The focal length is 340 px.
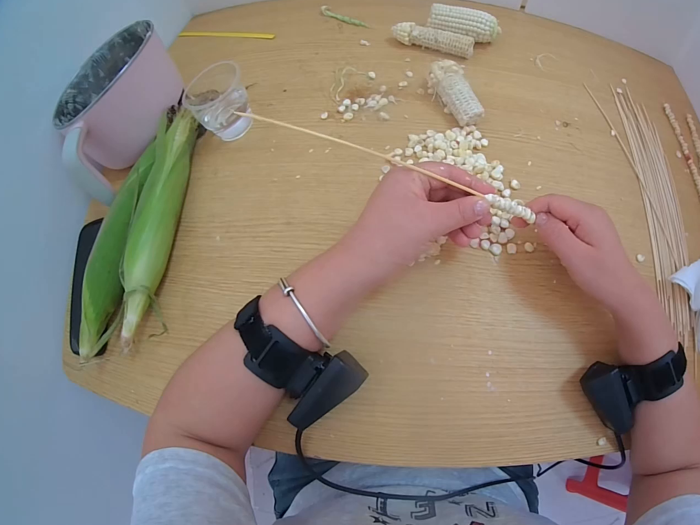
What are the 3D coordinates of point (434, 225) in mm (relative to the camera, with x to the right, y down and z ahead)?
(56, -25, 225)

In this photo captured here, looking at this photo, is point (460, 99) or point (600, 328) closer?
point (600, 328)

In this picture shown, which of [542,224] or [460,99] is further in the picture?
[460,99]

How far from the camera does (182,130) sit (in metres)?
0.341

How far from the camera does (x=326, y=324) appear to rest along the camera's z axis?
0.769 feet

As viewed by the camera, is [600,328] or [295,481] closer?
[600,328]

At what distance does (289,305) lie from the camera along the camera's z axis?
23.0 centimetres

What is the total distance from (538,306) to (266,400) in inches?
9.65

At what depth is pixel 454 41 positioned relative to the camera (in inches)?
13.52

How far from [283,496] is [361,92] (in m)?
0.513

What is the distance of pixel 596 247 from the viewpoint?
0.202m

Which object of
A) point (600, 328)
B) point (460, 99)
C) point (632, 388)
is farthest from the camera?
point (460, 99)

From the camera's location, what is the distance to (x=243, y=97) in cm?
34.3

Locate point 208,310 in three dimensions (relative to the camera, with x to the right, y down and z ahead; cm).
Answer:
(-14.1, 4.4, 31.3)

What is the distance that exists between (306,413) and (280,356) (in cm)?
5.4

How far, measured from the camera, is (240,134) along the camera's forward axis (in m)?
0.366

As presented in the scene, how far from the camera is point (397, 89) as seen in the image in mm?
354

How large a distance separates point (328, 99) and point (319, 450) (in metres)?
0.365

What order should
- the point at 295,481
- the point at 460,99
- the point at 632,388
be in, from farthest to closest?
1. the point at 295,481
2. the point at 460,99
3. the point at 632,388

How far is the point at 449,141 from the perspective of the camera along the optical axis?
317mm

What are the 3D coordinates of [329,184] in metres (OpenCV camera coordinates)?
(-0.021, -0.077, 0.331)

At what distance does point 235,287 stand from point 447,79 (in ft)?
0.990

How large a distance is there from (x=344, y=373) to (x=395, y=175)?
0.147 meters
